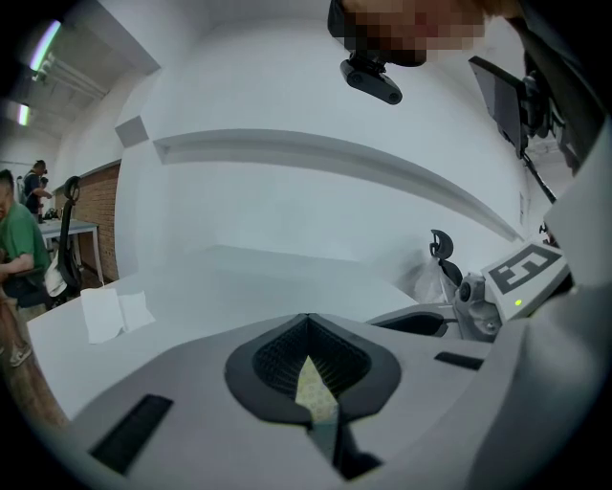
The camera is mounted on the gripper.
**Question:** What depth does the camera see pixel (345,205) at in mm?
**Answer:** Looking through the camera, pixel (345,205) is about 926 mm away.

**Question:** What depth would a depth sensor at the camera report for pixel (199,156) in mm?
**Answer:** The camera is separated from pixel (199,156) by 804 mm.

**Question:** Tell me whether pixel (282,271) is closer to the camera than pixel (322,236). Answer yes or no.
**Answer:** yes

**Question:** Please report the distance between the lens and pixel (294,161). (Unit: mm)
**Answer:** From the viewpoint of this photo, pixel (294,161) is 860 mm away.

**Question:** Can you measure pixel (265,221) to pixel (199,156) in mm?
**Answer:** The estimated distance from pixel (199,156) to pixel (265,221) is 708 mm.

